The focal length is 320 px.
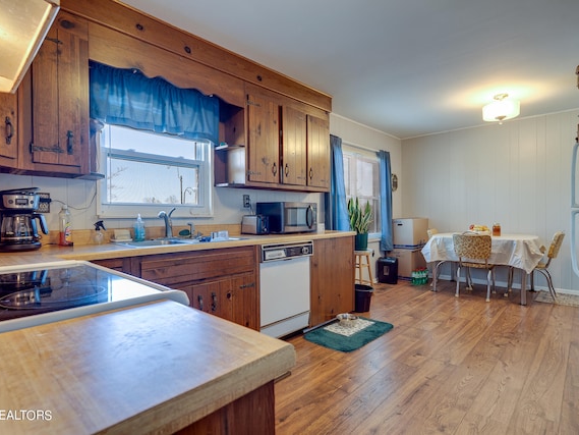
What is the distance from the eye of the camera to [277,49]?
2694 mm

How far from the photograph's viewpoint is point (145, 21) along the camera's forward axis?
7.13 feet

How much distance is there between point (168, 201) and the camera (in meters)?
2.77

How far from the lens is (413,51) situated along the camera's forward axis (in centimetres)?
276

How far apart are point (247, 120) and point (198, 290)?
5.14 ft

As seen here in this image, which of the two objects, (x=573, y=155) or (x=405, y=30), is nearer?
(x=573, y=155)

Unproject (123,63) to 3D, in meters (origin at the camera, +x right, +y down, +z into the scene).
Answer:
(-1.08, -1.00, 2.09)

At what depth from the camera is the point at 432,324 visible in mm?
3253

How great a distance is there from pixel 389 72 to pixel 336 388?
2831mm

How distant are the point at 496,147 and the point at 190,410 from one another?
5.79 metres

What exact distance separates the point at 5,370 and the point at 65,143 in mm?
1803

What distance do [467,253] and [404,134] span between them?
2450mm

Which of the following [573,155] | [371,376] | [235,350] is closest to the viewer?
[235,350]

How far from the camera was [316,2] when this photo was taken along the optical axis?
208 centimetres

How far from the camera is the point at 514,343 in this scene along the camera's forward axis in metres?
2.77

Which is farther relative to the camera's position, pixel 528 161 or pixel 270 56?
pixel 528 161

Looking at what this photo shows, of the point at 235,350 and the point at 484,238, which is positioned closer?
the point at 235,350

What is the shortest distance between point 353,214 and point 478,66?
7.09 ft

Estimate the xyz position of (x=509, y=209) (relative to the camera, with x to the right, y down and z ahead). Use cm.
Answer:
(331, -12, 489)

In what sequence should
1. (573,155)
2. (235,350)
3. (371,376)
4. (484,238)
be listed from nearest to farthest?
(235,350), (573,155), (371,376), (484,238)

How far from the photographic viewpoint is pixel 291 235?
10.1ft

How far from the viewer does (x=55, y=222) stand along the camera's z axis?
2.09 meters

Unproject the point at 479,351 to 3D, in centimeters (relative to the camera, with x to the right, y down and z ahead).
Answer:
(153, 108, 261)
